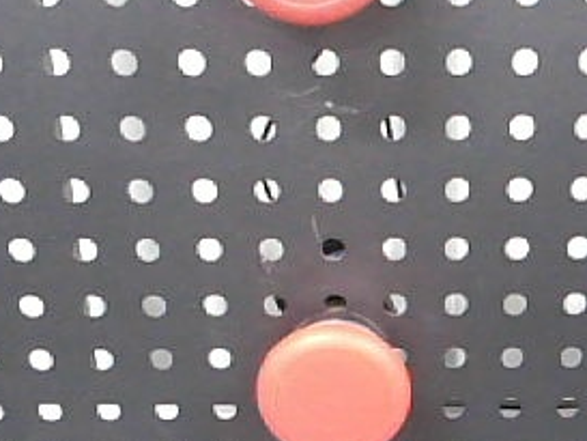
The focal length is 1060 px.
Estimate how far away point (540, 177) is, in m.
0.262
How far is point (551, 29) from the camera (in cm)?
24.8
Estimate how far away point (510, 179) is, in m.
0.262
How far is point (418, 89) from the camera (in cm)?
25.4
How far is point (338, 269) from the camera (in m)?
0.275
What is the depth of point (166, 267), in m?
0.272
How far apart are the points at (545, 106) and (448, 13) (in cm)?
3.2
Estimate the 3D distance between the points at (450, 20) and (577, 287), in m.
0.075
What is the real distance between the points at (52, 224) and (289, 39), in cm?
7.7
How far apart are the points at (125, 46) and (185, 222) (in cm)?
4.5
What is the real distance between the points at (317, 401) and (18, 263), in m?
0.086
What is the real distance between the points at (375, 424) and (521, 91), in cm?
9.0
